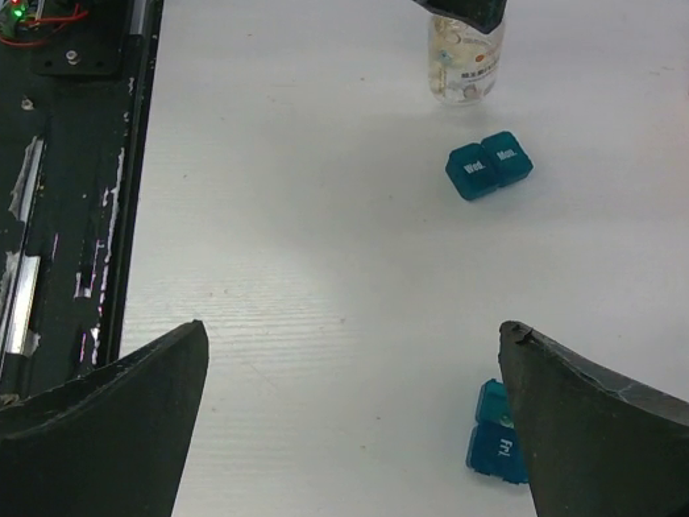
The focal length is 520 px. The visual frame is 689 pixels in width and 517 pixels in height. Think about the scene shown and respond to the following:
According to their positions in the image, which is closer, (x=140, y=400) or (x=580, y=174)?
(x=140, y=400)

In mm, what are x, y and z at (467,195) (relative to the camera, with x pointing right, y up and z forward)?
(94, 48, 391)

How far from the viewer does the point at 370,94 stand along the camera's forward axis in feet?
1.431

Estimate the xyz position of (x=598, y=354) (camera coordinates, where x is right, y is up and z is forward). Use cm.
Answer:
(18.1, -6.8, 35.6)

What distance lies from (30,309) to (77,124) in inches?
5.91

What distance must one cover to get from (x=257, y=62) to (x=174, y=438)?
0.385 meters

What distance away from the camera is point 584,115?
0.438 metres

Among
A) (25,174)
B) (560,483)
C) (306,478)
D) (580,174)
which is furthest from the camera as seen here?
(580,174)

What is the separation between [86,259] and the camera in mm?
366

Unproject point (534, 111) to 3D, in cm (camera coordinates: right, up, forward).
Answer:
(16.2, 12.5, 43.7)

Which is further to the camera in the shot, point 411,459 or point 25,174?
point 25,174

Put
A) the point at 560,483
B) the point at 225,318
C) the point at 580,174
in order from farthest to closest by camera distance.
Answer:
the point at 580,174, the point at 225,318, the point at 560,483

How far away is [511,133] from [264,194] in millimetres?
198

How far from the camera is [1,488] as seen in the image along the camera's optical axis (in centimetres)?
6.4

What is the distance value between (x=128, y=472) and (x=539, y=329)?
0.320 meters

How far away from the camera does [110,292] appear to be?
35.9 centimetres

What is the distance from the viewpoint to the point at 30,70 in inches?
16.60

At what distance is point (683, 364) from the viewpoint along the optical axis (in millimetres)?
356

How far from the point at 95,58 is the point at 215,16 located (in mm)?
109

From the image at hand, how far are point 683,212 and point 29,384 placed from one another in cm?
49.5

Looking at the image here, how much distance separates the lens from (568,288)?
14.77 inches

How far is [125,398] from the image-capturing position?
0.098 m

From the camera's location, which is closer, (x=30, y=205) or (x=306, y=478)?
(x=306, y=478)
